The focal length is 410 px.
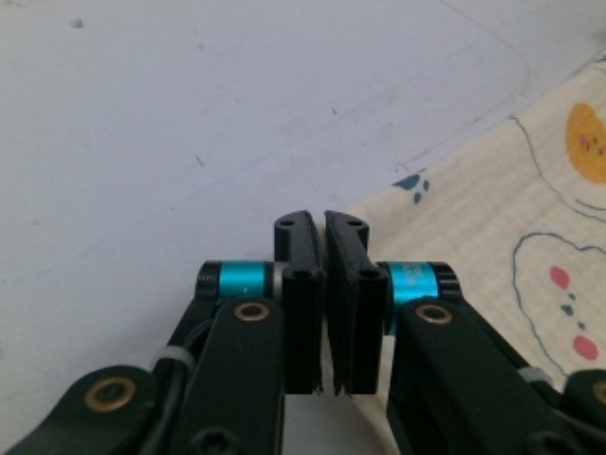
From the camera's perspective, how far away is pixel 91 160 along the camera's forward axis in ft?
0.48

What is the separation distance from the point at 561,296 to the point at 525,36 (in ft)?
0.58

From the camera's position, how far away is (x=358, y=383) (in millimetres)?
85

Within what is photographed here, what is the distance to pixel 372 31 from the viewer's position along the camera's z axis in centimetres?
22.6

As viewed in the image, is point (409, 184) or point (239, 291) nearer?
point (239, 291)

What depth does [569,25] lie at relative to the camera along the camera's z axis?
0.882 feet

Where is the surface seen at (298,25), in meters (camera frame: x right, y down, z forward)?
(-0.003, -0.107, 0.217)

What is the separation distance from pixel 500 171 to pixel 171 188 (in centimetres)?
13.9

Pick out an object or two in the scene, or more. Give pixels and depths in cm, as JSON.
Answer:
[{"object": "cloth", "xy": [557, 236], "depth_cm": 17.2}]

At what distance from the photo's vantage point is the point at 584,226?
179 mm

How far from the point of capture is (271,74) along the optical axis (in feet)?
0.63

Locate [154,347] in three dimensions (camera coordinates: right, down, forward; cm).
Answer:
(-4.3, 3.5, 11.6)

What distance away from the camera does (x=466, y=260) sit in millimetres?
151

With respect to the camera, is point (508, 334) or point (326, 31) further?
point (326, 31)

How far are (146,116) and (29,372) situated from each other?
103 millimetres

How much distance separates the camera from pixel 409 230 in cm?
15.6

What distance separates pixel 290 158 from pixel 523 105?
0.424 feet
